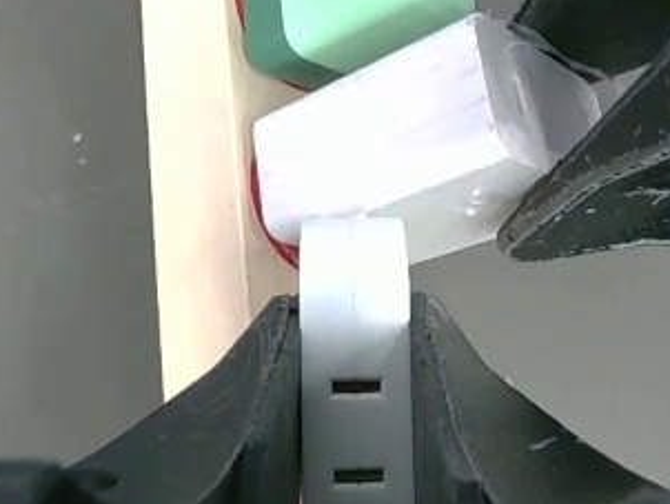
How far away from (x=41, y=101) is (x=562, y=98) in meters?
0.139

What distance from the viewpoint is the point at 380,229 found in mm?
133

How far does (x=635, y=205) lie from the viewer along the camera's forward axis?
0.525 ft

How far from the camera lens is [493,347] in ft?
0.839

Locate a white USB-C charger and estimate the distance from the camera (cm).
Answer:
(384,149), 16.1 cm

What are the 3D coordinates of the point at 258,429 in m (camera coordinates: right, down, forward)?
(-0.008, 0.018, 0.091)

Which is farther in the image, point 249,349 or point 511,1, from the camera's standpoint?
point 511,1

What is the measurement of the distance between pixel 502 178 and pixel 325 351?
5.5cm

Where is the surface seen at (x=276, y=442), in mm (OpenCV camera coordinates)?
(-6, 19, 87)

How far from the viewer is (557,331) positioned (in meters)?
0.262

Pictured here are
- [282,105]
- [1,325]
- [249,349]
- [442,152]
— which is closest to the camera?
[249,349]

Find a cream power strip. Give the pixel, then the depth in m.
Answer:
(185, 5), 0.193 m

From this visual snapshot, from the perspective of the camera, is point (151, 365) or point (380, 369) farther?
point (151, 365)

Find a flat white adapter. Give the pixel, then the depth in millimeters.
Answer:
(360, 338), 124 millimeters

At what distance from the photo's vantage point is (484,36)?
157 millimetres

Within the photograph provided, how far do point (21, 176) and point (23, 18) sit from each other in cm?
4.4

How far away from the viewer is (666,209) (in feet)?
0.532

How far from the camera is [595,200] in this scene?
159mm

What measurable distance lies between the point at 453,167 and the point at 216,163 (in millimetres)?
54

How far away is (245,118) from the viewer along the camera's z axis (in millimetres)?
183
